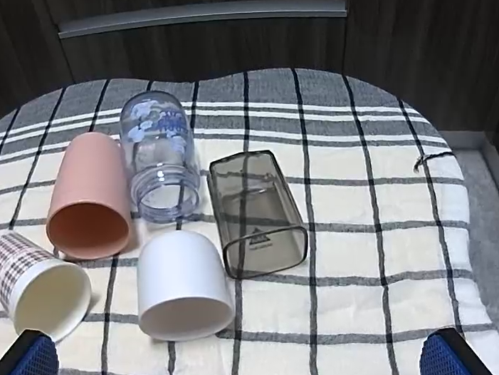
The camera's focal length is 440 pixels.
Picture this frame reflected across its horizontal center line. On which side of the white cup at (182, 285), right or left, does the pink cup at (87, 224) land? Answer: left
If the box drawn around the pink cup at (87, 224) is expanded until it covers the white cup at (182, 285) too, which vertical edge of the box stays where it was, the right or left one? Answer: left
If a waterline drawn on the image rose steadily from its bottom edge, which of the pink cup at (87, 224) or the white cup at (182, 285) would it reach first? Answer: the white cup
